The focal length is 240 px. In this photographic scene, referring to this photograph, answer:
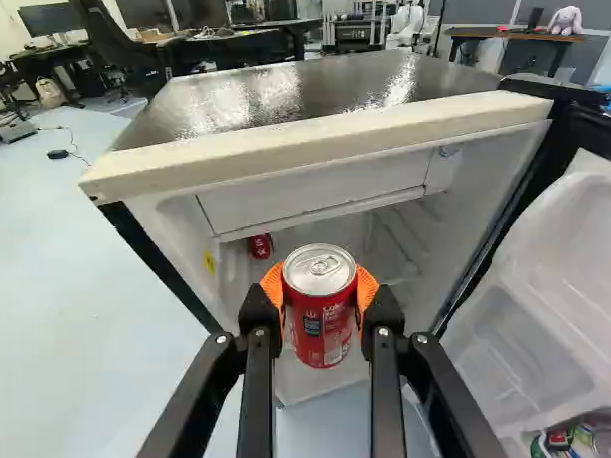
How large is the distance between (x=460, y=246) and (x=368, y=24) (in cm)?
573.2

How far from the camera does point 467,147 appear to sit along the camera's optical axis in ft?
1.11

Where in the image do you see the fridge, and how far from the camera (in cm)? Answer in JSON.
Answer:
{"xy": [320, 143], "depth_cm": 20.5}

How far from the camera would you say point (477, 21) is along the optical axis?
2.29 m

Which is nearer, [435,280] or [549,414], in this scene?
[549,414]

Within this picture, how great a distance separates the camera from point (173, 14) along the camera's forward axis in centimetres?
216.3

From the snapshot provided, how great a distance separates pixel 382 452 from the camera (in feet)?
0.24

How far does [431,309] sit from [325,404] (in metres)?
0.46

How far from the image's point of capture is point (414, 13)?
2125mm

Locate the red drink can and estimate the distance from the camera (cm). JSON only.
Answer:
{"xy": [318, 322], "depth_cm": 16.1}

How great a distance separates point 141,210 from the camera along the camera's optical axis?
21.5 cm

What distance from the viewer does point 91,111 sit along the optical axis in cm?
365.9

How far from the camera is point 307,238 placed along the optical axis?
752mm

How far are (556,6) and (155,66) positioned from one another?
3413 mm

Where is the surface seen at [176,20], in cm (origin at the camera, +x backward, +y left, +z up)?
(-219.2, 113.2, 183.3)

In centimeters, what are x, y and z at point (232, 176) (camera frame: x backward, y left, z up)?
(-20.9, 6.1, 4.4)

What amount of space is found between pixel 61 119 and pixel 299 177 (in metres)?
4.90

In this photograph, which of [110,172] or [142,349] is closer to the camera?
[110,172]

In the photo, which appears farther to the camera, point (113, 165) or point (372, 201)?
point (372, 201)
